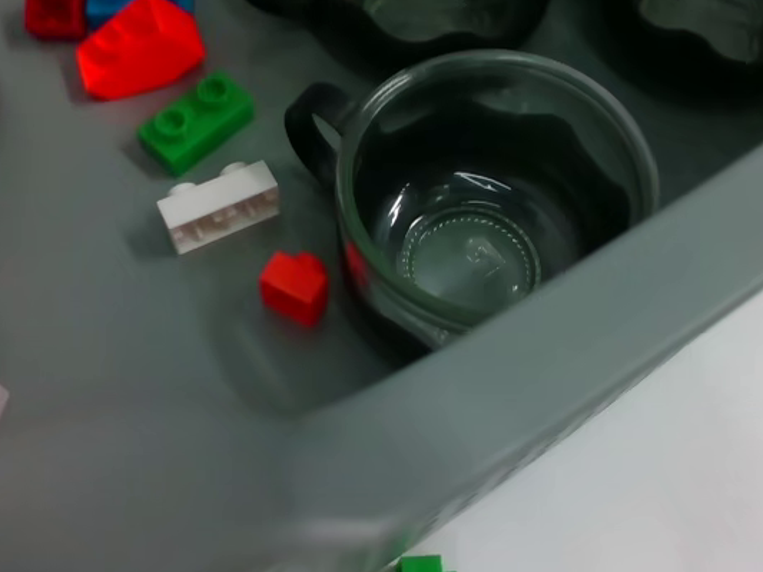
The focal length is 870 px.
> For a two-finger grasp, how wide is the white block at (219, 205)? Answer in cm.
1.7 centimetres
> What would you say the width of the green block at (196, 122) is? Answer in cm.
1.7 centimetres
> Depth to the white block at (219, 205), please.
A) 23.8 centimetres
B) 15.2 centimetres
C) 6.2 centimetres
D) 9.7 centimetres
A
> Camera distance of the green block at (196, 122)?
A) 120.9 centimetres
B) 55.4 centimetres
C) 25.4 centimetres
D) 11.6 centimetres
C
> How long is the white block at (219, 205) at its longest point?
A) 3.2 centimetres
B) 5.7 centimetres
A
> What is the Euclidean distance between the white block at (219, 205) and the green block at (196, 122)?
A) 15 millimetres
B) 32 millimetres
B
